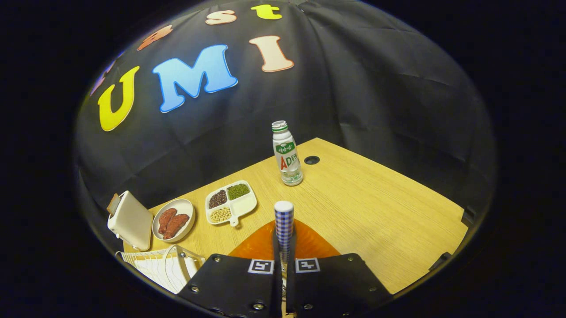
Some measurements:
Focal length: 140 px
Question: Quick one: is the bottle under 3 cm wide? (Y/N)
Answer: N

